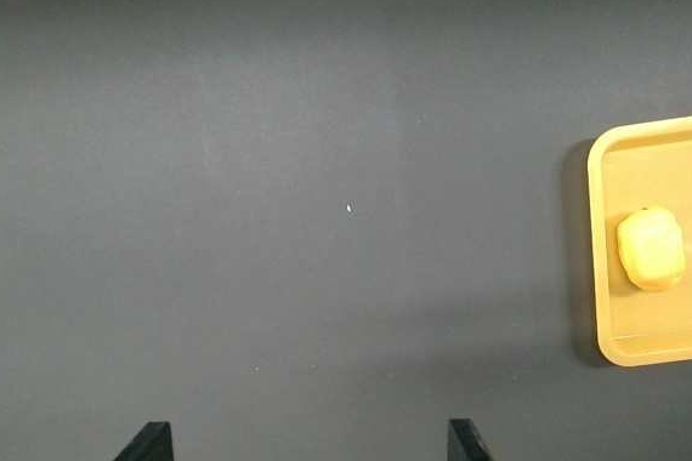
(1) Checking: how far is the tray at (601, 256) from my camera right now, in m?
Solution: Depth: 0.506 metres.
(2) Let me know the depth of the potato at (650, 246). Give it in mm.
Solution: 481 millimetres from the camera.
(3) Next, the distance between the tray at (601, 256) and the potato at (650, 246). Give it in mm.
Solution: Roughly 45 millimetres.
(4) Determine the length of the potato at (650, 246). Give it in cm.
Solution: Around 9.0 centimetres long.
